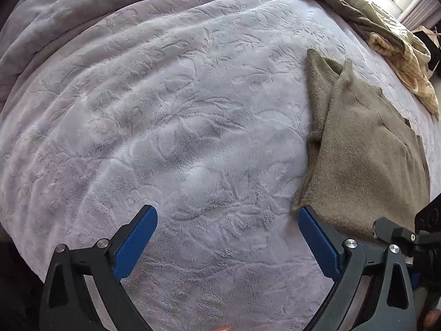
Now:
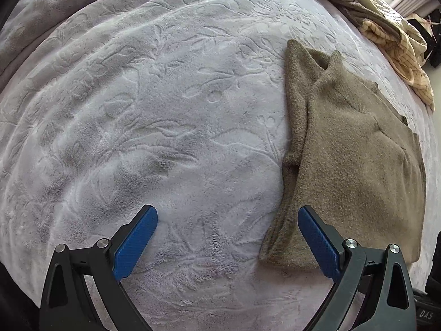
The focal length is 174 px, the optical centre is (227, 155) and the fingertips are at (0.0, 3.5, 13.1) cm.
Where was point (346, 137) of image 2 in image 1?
[356, 124]
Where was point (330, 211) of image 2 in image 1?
[345, 179]
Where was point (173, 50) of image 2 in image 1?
[221, 49]
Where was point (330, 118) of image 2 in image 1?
[344, 109]
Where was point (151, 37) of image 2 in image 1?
[201, 36]
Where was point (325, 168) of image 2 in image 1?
[340, 143]
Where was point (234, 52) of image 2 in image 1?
[268, 55]
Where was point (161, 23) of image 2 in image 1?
[208, 27]
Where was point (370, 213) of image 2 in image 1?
[379, 190]
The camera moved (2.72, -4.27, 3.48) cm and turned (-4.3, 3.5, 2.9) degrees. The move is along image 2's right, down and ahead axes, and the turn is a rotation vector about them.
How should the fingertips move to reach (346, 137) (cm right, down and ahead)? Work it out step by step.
In image 1: (356, 124)
Lens distortion: too large to triangulate
Depth by eye: about 16.2 cm
Right of the camera: about 13.5 cm
Down from the camera: about -2.0 cm
Offset = (right, down, depth) - fingertips = (13.5, -2.0, 16.2) - (0.0, 3.5, 13.1) = (13.5, -5.5, 3.1) cm
Between the fingers? no
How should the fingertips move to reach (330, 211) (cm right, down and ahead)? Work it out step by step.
In image 1: (345, 179)
Lens distortion: too large to triangulate
Depth by eye: about 13.6 cm
Right of the camera: about 9.7 cm
Down from the camera: about 5.3 cm
Offset = (right, down, depth) - fingertips = (9.7, 5.3, 13.6) - (0.0, 3.5, 13.1) = (9.7, 1.8, 0.5) cm
Between the fingers? no
